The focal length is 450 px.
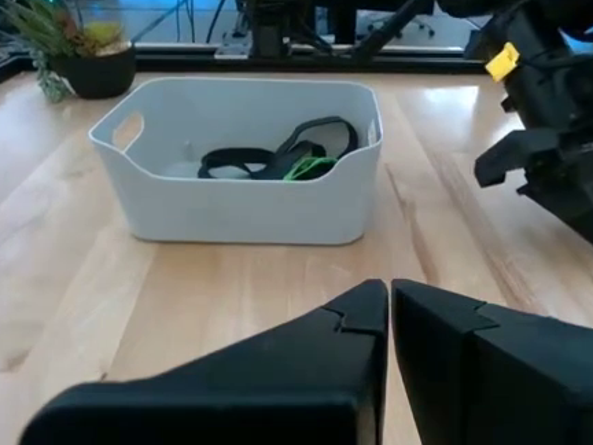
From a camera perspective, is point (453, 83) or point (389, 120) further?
point (453, 83)

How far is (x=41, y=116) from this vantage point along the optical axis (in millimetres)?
541

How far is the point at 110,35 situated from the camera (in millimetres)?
574

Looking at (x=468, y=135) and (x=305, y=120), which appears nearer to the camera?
(x=305, y=120)

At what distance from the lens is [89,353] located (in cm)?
25.8

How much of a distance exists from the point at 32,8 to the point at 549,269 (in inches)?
23.52

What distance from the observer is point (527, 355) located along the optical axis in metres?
0.052

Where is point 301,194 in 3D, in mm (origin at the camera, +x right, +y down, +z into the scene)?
(4, -19, 299)

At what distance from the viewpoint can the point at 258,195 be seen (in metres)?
0.302

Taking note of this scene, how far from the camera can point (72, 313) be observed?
28.4cm

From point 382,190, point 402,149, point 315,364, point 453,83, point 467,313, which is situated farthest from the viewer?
point 453,83

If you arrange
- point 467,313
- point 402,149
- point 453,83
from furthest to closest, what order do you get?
1. point 453,83
2. point 402,149
3. point 467,313

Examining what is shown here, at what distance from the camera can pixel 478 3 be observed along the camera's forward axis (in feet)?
1.116

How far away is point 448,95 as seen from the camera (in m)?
0.595

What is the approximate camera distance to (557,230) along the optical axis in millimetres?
338

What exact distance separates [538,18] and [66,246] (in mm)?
386

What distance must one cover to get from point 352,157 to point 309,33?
1.636ft

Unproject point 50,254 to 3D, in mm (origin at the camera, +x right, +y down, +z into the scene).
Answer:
(-172, 23, 331)

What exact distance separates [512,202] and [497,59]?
121mm

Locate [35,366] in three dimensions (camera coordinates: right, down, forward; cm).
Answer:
(-13.9, 7.7, 25.3)

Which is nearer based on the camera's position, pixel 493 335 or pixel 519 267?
pixel 493 335

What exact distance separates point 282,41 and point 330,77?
91 millimetres

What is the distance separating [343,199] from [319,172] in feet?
0.220
